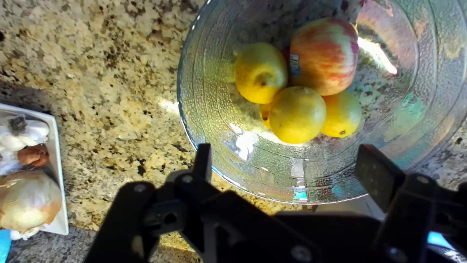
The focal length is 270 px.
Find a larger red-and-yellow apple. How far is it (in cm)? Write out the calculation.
Location: (323, 45)
Edges: (290, 54), (356, 58)
Apparent size = sqrt((356 - 290)**2 + (58 - 54)**2) = 66 px
Physical size ~ 6.6 cm
Depth = focal length * physical size / apparent size = 270 * 6.6 / 66 = 27.0 cm
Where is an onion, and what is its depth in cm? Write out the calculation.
Location: (30, 190)
Edges: (30, 170), (30, 229)
Apparent size = 229 - 170 = 59 px
Physical size ~ 8.7 cm
Depth = focal length * physical size / apparent size = 270 * 8.7 / 59 = 39.8 cm
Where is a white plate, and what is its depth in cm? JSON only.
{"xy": [57, 227], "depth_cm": 49.6}
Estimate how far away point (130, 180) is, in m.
0.469
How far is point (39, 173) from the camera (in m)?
0.413
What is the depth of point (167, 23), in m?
0.328
